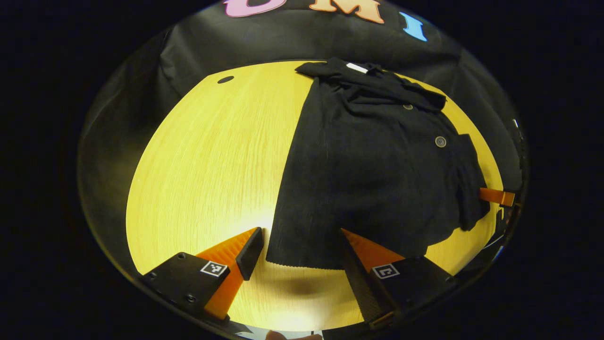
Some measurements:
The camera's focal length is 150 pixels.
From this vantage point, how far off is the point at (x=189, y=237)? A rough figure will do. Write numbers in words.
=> Twelve centimetres
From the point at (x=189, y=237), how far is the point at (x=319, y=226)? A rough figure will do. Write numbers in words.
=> Fifteen centimetres
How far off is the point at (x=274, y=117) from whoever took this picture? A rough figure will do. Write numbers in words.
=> Twenty-one centimetres
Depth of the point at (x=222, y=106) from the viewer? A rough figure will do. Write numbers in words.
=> Twenty-four centimetres
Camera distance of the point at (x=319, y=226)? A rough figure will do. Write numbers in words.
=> Thirteen centimetres
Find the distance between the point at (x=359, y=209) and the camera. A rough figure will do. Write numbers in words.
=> Thirteen centimetres
